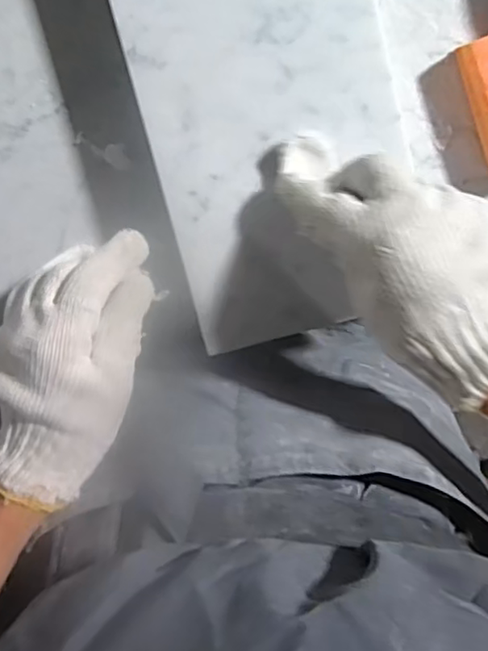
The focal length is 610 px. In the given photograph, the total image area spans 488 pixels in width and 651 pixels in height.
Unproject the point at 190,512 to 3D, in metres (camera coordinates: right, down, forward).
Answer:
(-0.028, 0.094, 0.328)

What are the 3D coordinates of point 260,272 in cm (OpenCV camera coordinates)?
(1.0, -3.4, 37.9)

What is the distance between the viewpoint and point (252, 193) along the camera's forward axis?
364 millimetres

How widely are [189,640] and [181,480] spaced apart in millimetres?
119

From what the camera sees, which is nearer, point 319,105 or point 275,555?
point 275,555

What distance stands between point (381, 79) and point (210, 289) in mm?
164

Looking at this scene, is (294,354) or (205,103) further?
(294,354)

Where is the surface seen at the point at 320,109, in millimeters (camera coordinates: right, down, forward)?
(46, -130, 353)

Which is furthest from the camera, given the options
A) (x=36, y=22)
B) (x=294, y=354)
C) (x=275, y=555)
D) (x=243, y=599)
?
(x=294, y=354)

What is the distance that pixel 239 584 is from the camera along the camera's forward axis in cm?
24.4

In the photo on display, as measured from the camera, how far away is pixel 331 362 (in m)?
0.45

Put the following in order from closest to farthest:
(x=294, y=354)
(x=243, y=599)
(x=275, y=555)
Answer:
1. (x=243, y=599)
2. (x=275, y=555)
3. (x=294, y=354)

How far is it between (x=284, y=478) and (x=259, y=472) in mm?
14

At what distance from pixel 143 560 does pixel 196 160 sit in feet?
0.71

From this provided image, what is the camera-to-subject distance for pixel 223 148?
357 millimetres

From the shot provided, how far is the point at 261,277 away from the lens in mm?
380

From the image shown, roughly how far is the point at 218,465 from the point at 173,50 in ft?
0.78

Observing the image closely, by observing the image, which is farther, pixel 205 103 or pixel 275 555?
pixel 205 103

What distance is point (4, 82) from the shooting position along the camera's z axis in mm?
386

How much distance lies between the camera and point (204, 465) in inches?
13.43

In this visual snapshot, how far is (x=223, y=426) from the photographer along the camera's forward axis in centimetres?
35.6

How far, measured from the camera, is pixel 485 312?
0.981ft

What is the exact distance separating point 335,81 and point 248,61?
0.05m
